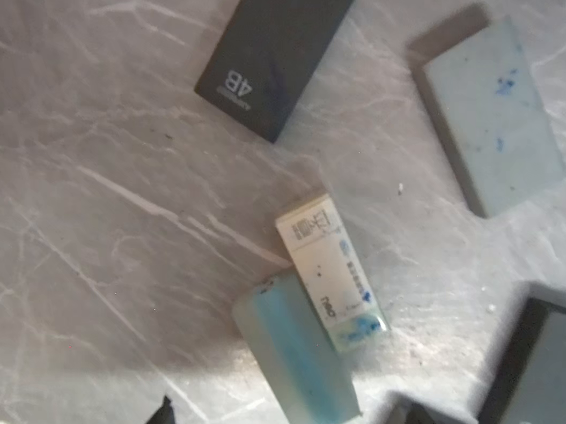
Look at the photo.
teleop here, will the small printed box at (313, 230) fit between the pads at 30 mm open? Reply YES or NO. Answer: YES
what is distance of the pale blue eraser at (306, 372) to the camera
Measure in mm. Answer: 105 mm
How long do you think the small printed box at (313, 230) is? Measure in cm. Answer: 4.2 cm
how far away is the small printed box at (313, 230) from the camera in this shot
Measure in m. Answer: 0.099 m
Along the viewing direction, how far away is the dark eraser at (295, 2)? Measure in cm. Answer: 9.1 cm
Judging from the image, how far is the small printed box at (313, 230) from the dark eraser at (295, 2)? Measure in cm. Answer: 5.5 cm
